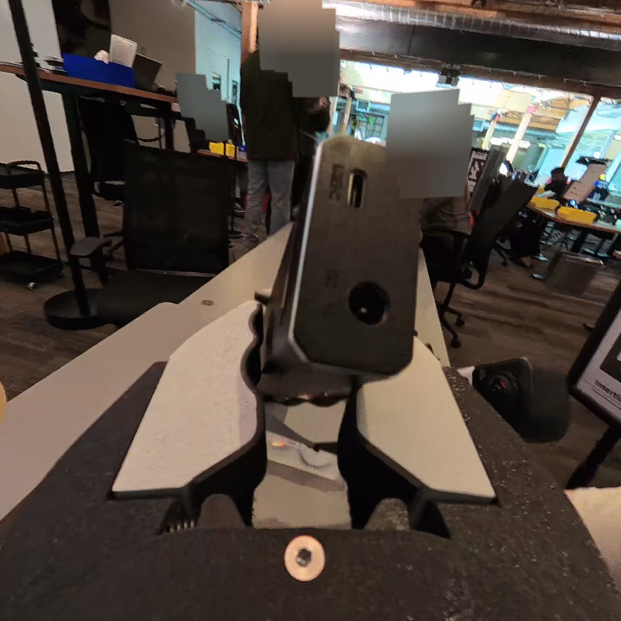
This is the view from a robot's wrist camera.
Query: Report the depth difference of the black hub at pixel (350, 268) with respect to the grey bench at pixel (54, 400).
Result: -45 cm
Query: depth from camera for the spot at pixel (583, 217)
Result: 373 cm
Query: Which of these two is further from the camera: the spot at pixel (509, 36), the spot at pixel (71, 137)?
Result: The spot at pixel (509, 36)
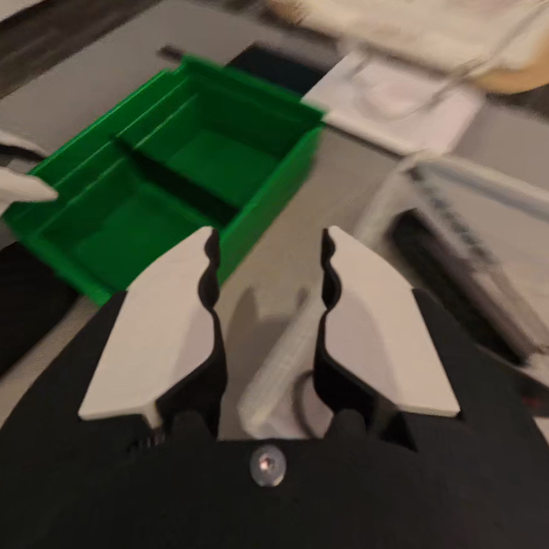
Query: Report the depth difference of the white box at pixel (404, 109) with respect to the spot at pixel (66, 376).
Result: 37 cm
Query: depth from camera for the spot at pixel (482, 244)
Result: 36 cm
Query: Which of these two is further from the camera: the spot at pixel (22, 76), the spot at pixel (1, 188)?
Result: The spot at pixel (22, 76)
